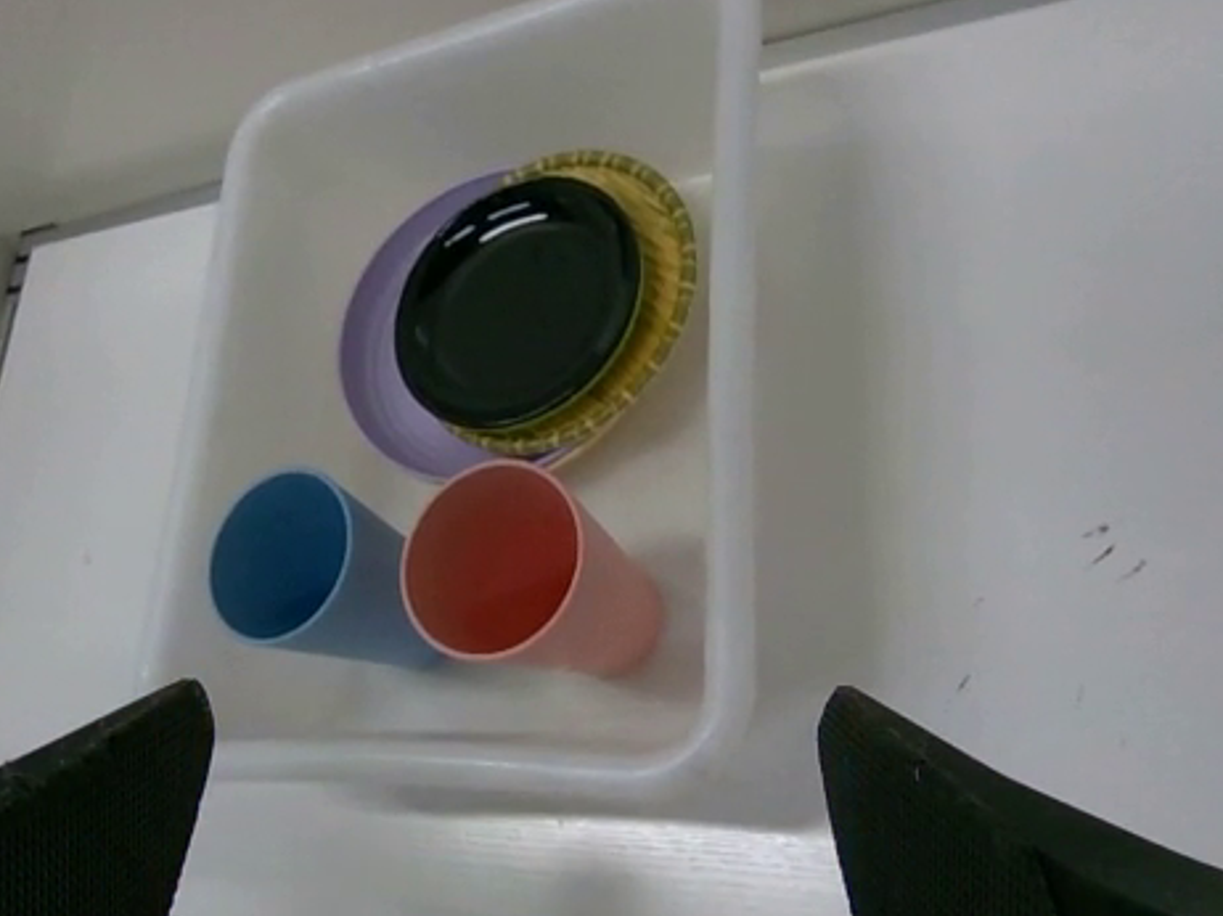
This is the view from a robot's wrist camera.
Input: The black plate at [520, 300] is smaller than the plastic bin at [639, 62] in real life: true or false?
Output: True
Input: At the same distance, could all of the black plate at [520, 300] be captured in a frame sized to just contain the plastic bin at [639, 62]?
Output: Yes
